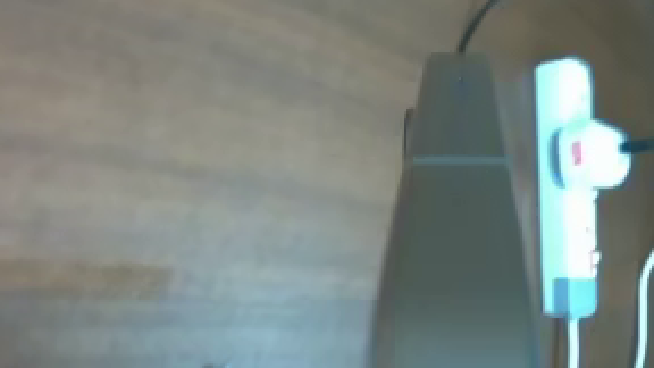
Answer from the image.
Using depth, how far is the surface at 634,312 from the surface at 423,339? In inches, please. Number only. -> 27.2
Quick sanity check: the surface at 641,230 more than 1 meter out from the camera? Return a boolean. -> false
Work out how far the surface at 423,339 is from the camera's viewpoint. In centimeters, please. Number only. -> 5.9
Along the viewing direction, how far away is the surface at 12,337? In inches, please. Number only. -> 11.4
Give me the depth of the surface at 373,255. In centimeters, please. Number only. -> 42.9
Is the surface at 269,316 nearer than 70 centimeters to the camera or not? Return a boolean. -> true
